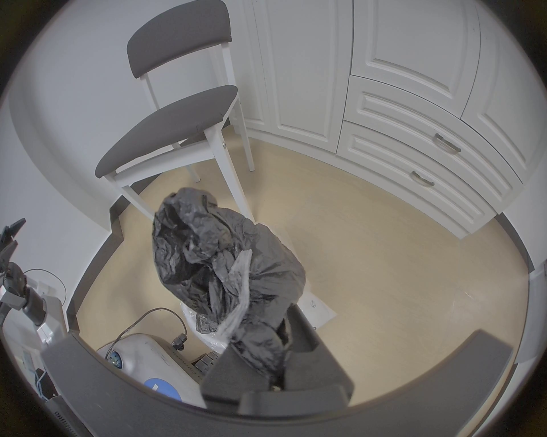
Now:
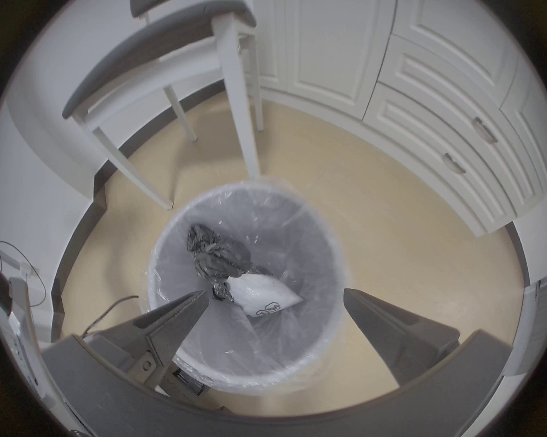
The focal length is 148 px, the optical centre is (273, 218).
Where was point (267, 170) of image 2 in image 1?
[259, 206]
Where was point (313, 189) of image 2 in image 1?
[294, 219]
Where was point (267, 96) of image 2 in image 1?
[256, 136]
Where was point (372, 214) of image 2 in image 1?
[345, 235]
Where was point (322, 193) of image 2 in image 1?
[302, 222]
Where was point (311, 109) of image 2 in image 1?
[294, 146]
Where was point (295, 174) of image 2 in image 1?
[280, 207]
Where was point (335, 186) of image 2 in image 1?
[313, 215]
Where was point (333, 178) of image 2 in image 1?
[311, 208]
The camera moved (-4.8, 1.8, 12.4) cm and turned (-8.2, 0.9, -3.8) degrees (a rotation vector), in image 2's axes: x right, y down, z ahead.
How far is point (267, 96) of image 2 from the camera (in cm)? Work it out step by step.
Same point in image 1: (256, 136)
Lens distortion: too large to triangulate
Depth by eye ≈ 70.9 cm
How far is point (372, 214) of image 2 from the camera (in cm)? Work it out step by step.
Same point in image 1: (345, 235)
Lens distortion: too large to triangulate
Depth by eye ≈ 41.4 cm
